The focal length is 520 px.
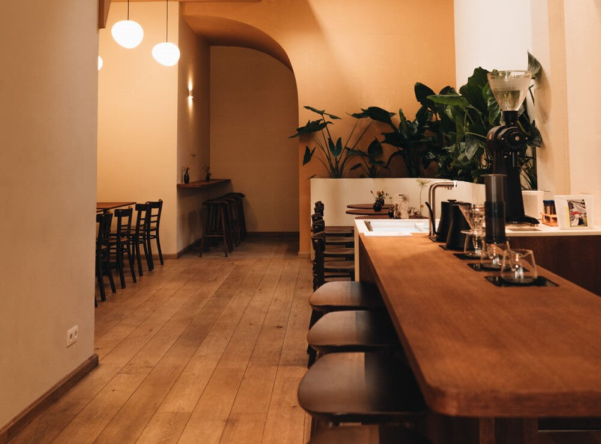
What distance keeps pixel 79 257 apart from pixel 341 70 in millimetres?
5705

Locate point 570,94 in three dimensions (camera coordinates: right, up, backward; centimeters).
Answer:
(162, 76, -312)

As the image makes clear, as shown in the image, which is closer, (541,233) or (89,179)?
(541,233)

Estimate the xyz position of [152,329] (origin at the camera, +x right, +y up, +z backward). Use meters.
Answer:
(-1.17, -0.85, -4.09)

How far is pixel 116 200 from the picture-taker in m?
7.59

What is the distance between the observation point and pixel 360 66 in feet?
25.6

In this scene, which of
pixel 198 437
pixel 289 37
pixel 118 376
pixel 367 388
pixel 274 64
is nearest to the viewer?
pixel 367 388

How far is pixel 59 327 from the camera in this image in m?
2.79

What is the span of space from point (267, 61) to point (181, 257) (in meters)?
4.82

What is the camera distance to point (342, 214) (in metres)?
7.42

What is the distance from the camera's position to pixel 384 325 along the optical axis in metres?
1.95

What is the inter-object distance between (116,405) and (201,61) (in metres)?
7.76

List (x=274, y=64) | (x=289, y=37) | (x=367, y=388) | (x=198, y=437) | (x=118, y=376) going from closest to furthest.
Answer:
(x=367, y=388) → (x=198, y=437) → (x=118, y=376) → (x=289, y=37) → (x=274, y=64)

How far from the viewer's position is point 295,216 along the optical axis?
424 inches

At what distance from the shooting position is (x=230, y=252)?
8.27 metres

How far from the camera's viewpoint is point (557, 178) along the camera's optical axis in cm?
331

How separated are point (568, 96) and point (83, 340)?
3.27 metres

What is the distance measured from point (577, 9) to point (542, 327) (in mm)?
2611

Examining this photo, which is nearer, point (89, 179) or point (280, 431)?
point (280, 431)

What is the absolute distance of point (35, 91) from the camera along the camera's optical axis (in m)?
2.51

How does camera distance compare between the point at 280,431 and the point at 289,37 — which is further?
the point at 289,37

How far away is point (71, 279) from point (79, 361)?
1.69 ft

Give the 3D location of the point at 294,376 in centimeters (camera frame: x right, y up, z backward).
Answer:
(-3, -92, -309)
